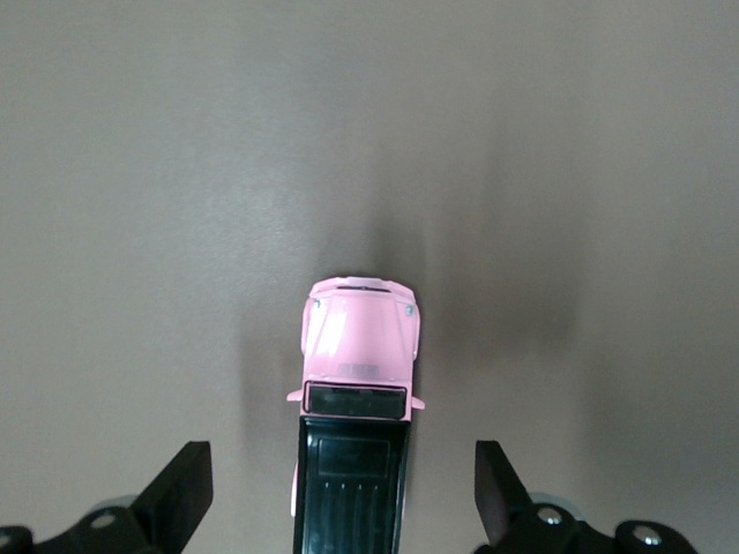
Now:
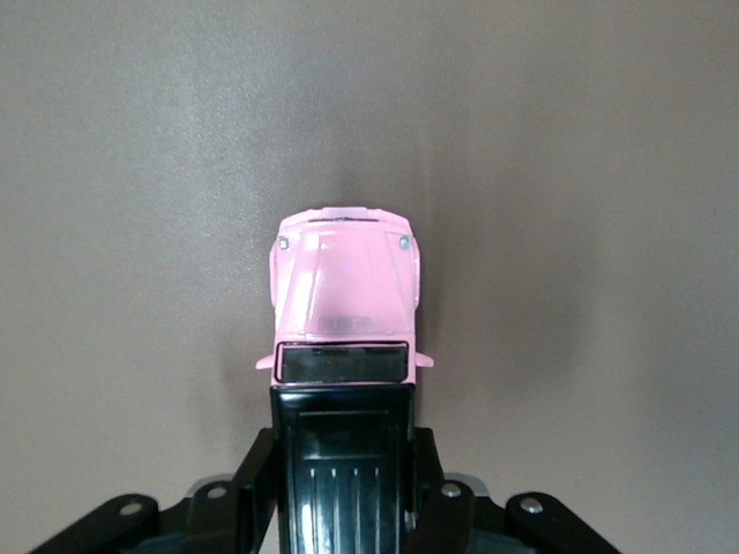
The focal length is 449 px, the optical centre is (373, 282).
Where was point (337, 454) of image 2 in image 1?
moved
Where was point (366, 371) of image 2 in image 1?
moved
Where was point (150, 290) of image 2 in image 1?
out of view
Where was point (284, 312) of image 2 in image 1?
moved
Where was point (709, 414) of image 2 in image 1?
out of view
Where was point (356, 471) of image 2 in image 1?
moved
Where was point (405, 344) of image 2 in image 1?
moved
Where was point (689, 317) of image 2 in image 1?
out of view
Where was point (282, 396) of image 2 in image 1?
moved
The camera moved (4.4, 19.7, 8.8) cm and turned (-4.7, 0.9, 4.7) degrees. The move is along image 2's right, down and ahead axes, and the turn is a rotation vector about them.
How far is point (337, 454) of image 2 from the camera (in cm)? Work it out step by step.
In image 1: it moved, so can't triangulate
Estimated depth: about 13.9 cm
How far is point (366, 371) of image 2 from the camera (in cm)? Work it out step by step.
In image 1: it moved, so can't triangulate
Estimated depth: about 14.3 cm
